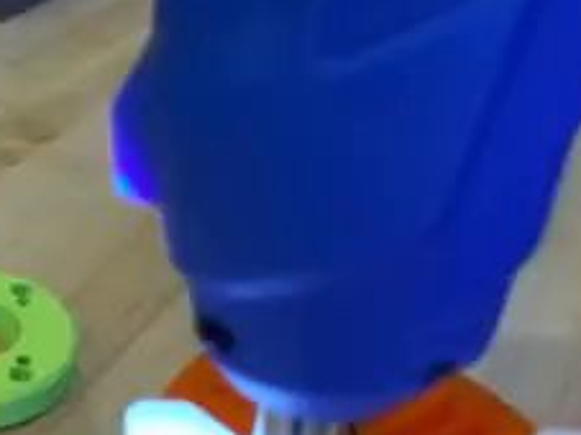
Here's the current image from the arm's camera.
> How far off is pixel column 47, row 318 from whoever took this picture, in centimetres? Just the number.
40.2
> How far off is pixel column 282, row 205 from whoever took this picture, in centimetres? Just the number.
11.8
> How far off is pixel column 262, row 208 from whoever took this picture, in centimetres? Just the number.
11.9
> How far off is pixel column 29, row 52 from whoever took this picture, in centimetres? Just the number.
67.3
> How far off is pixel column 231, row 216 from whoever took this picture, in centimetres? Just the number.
12.1
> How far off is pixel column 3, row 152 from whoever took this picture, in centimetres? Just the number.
54.9
